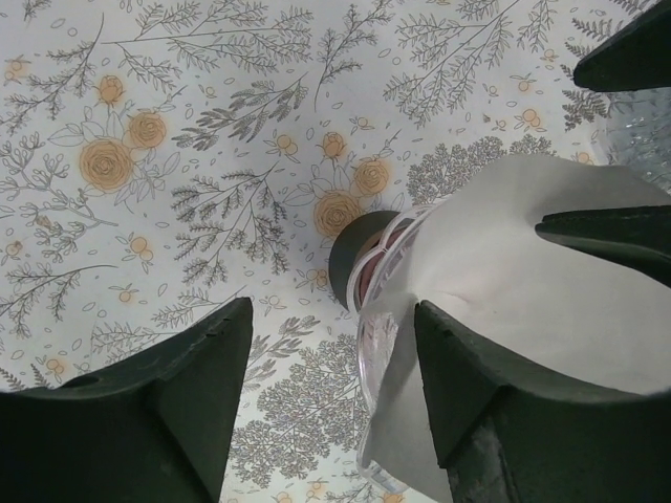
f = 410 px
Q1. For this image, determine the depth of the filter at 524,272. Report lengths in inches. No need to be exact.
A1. Close to 6 inches.

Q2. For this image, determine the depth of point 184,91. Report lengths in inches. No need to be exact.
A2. Close to 12 inches.

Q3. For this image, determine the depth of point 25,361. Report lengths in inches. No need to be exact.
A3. Close to 12 inches.

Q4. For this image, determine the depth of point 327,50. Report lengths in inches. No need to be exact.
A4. Close to 12 inches.

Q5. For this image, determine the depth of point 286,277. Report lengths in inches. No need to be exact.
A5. Close to 13 inches.

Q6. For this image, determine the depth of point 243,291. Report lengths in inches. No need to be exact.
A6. Close to 13 inches.

